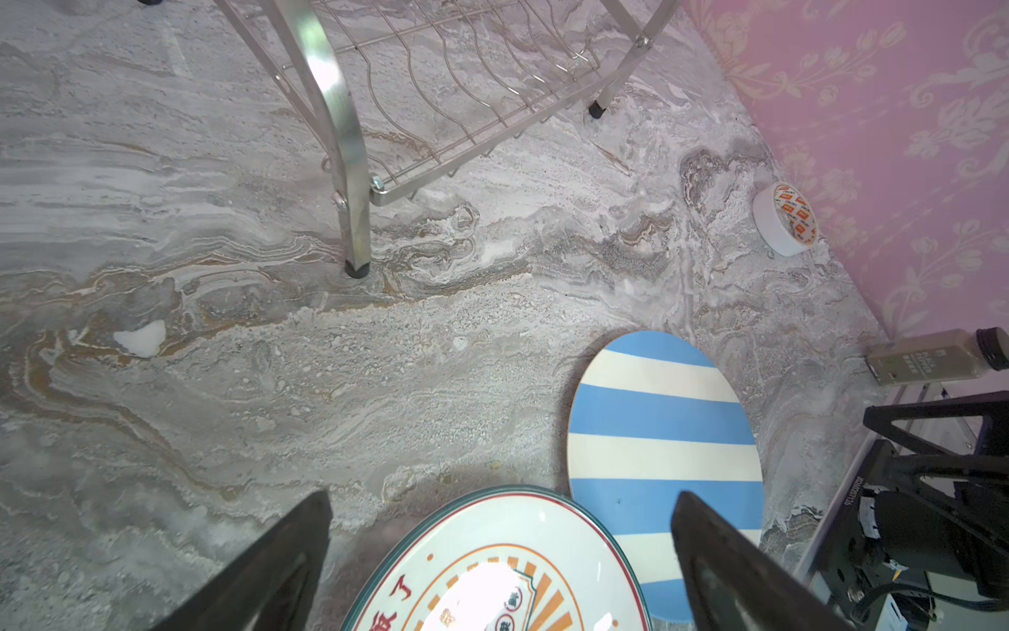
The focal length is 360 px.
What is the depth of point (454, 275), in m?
0.27
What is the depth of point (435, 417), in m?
0.24
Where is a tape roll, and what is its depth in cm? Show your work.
Position in the image: (772, 213)
Opposite edges: (766, 187), (802, 250)
Apparent size = √((802 − 766)² + (250 − 187)²) = 73 px
Real size ≈ 8.6 cm
Depth = focal length × real size / apparent size = 360 × 8.6 / 73 = 42.4 cm
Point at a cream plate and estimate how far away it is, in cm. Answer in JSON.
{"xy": [510, 561], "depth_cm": 22.6}
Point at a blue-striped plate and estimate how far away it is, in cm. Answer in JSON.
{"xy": [660, 435], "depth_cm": 30.2}
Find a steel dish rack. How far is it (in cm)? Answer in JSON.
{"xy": [457, 71], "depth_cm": 33.6}
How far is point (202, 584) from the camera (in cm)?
17.4
